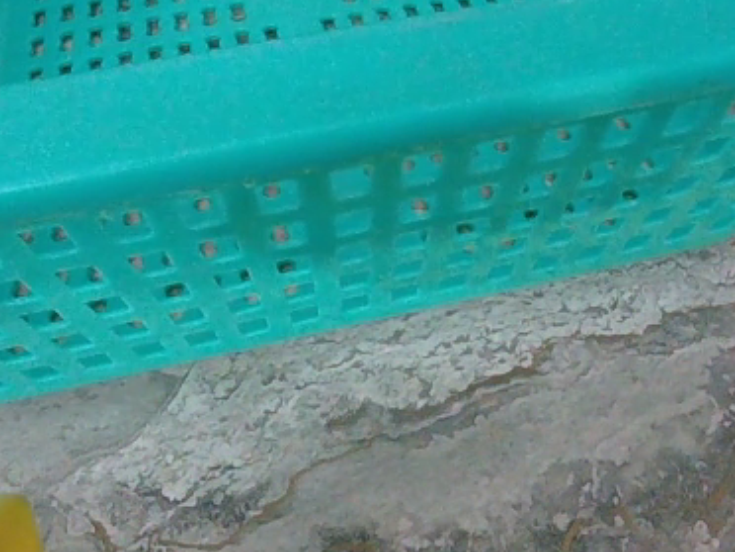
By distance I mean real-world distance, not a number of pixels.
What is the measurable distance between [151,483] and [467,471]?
0.214 ft

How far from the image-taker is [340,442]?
0.546ft

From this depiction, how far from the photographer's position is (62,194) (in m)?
0.073

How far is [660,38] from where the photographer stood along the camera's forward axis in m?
0.079

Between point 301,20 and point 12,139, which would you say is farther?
point 301,20

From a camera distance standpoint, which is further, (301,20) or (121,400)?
(301,20)

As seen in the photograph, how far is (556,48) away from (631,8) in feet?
0.033

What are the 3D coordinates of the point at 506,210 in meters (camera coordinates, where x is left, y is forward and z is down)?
(-0.024, 0.133, -0.011)

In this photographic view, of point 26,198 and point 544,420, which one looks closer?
point 26,198

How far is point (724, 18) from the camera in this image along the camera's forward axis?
0.263 ft

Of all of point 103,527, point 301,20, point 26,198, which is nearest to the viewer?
point 26,198

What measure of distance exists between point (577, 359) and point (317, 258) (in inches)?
2.88

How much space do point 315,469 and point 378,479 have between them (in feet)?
0.044

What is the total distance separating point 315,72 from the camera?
0.077 m

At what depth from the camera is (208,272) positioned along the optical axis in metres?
0.128

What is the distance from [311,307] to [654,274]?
3.41 inches

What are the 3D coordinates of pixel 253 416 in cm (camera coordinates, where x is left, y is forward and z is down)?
(2.4, 17.1, 3.0)

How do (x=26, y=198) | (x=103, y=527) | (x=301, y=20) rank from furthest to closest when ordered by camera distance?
(x=301, y=20) → (x=103, y=527) → (x=26, y=198)

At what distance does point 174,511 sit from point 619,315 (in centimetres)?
10.7

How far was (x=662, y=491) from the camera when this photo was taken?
15.6 cm

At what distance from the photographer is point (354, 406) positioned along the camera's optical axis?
171 mm

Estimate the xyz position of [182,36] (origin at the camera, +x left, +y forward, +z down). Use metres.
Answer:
(0.058, 0.242, -0.075)

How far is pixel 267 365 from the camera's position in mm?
178
